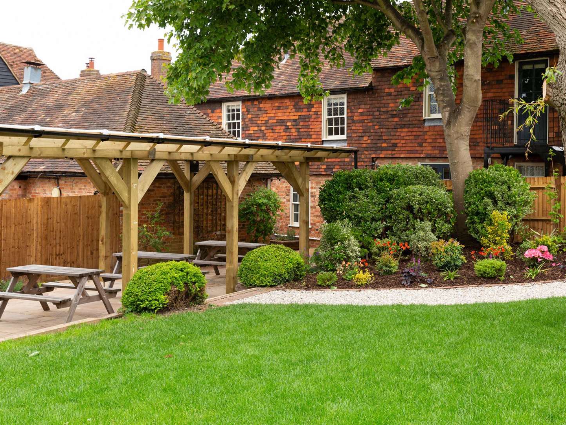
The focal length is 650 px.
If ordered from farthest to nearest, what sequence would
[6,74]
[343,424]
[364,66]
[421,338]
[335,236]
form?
[6,74] → [364,66] → [335,236] → [421,338] → [343,424]

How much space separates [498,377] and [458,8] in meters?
13.6

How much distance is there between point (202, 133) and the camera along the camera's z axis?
18.6 meters

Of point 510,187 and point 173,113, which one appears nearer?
point 510,187

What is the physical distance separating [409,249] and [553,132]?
682cm

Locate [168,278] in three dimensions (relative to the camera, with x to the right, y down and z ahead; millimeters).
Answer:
(-1705, 989, 9745)

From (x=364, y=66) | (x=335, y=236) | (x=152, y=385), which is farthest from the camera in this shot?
(x=364, y=66)

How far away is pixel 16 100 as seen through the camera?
73.8ft

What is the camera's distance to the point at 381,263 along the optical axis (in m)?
12.9

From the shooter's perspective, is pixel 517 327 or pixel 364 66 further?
pixel 364 66

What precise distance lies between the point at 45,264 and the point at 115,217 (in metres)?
2.01

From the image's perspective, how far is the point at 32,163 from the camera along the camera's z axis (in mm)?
17710

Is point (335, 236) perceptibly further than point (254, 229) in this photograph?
No

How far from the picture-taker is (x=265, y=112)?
23.9 metres

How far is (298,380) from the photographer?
236 inches

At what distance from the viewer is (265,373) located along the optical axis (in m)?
6.27

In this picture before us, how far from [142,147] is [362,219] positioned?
592 cm

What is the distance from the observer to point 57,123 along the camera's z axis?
18.8 meters

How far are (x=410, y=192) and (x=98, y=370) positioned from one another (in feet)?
29.6

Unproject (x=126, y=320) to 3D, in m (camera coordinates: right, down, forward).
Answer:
(-2.19, 1.51, 9.12)

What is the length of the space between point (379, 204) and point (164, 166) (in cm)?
584

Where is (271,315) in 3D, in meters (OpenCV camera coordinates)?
(-0.16, 1.46, 9.25)

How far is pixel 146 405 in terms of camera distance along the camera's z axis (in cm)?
545
